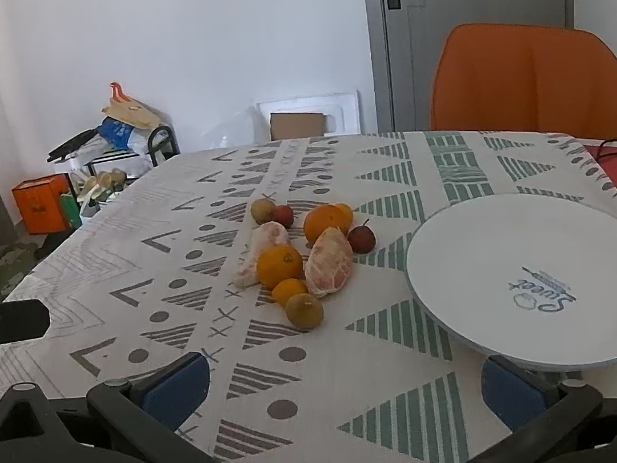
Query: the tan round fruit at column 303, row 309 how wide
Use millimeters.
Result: 26 mm
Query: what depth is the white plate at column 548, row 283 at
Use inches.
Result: 12.4 in
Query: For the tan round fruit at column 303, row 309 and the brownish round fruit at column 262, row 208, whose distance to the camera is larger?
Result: the brownish round fruit
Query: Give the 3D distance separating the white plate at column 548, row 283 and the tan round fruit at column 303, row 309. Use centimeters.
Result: 19.4 cm
